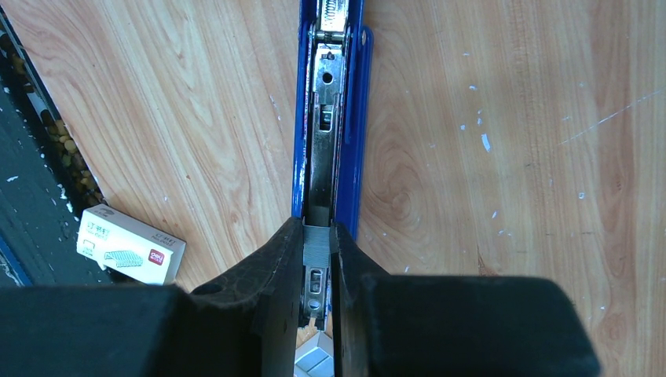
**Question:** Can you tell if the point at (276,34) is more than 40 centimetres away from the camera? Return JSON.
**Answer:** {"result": false}

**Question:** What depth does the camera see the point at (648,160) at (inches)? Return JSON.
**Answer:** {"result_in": 6.0}

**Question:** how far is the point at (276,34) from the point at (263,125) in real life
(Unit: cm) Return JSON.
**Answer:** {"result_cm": 4.3}

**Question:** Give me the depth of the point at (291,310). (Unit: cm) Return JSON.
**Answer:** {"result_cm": 10.6}

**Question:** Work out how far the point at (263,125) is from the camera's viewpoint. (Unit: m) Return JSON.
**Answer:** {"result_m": 0.169}

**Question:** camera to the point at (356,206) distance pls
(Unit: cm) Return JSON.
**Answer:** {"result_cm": 17.0}

